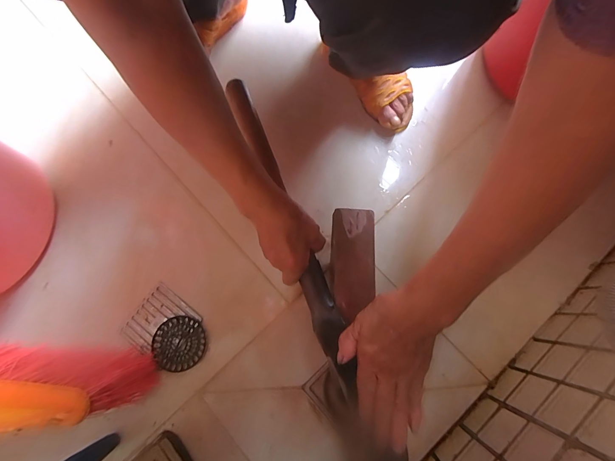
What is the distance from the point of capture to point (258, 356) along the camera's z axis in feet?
1.333

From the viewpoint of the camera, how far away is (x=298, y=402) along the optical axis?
1.321ft

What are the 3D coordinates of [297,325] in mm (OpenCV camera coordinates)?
(-13, 129, 412)

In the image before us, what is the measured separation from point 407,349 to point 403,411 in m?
0.073

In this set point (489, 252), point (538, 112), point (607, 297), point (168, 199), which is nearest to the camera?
point (538, 112)

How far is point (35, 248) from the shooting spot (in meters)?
0.438

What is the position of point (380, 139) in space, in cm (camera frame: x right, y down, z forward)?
(11.5, -14.4, 48.0)

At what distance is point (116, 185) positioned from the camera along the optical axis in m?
0.472

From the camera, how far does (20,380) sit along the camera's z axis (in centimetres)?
32.4

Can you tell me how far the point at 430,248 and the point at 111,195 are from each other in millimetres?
484

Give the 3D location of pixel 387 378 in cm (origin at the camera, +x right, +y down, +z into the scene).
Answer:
(8.1, 14.9, 30.5)

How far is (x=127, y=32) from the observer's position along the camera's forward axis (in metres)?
0.209

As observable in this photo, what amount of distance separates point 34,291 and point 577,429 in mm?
659

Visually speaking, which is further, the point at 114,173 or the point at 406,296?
the point at 114,173

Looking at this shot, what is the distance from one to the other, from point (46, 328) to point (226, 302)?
0.807 ft

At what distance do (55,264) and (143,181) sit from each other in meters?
0.175

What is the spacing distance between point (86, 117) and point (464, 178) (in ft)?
2.036

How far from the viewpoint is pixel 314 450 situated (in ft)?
1.273

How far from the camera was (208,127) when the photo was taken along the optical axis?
0.269 m

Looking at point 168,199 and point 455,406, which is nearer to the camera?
point 455,406

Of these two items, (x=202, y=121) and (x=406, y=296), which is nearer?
(x=202, y=121)

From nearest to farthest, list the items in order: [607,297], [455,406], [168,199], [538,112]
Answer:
[538,112] < [607,297] < [455,406] < [168,199]

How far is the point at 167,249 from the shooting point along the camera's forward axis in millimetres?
447
